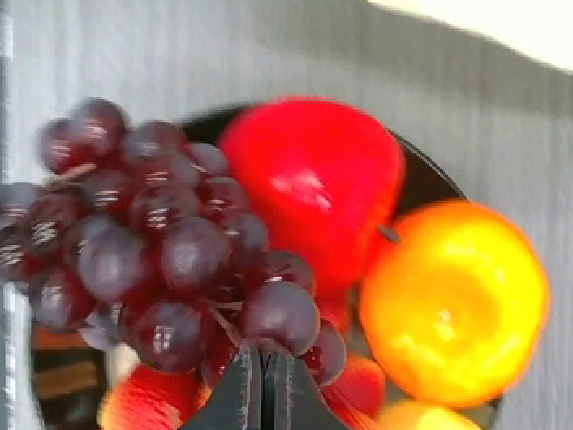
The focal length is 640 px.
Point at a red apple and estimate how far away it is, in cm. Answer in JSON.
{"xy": [315, 184], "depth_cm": 22.1}
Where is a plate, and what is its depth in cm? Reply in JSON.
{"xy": [70, 393], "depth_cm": 28.3}
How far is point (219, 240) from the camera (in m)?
0.174
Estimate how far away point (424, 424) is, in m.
0.263
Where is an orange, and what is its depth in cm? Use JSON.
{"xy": [453, 297], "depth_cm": 25.5}
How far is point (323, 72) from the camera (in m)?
0.306
